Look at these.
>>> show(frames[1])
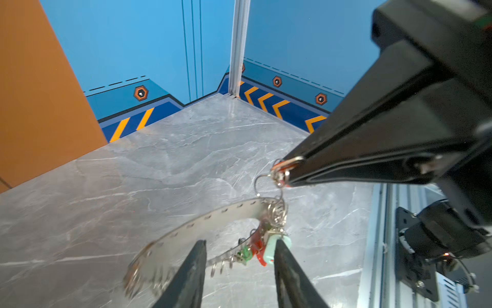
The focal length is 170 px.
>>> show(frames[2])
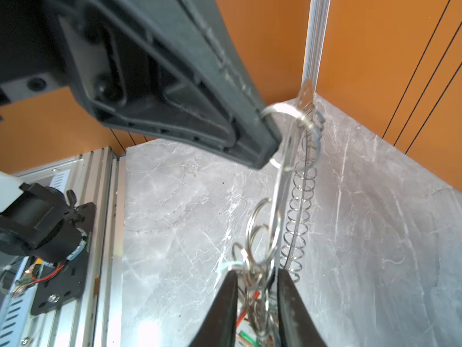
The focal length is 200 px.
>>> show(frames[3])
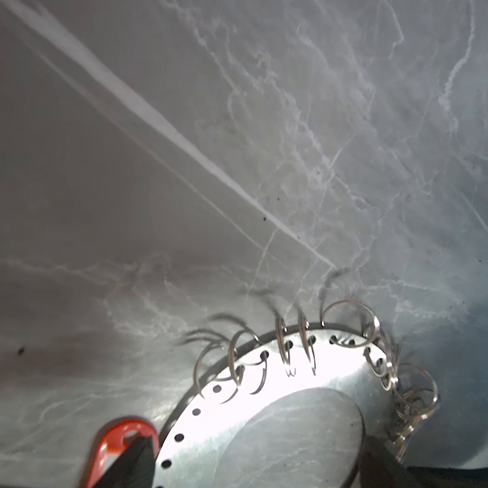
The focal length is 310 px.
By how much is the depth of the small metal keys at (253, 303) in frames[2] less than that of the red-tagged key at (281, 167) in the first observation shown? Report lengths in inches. 0.9 in.
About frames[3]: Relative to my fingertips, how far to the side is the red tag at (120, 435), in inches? 2.0 in to the left.
